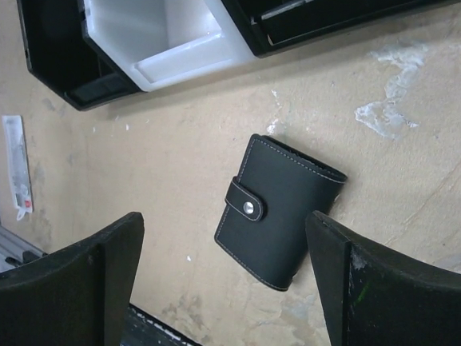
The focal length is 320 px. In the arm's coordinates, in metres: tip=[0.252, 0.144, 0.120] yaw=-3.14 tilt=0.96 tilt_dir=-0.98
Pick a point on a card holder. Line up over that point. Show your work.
Card holder: pixel (280, 184)
Spot straight below the gripper: (303, 192)
Gap right in the image ≈ -0.018 m
Gap up in the image ≈ 0.005 m
Image right, in the arm's axes = (cos(yaw), sin(yaw)) = (cos(-3.14), sin(-3.14)) = (-1.000, -0.002)
Image up, in the arm's axes = (-sin(yaw), cos(yaw)) = (0.002, -1.000)
Move = gap right · image right + gap up · image up = -0.018 · (-1.000, -0.002) + 0.005 · (0.002, -1.000) = (0.018, -0.005) m
Target = tip + move = (0.252, 0.144) + (0.018, -0.005) = (0.270, 0.139) m
Length of the move = √(0.018² + (-0.005)²) = 0.019 m
Lined up before the move (within 0.02 m)? 0.019 < 0.02, so yes
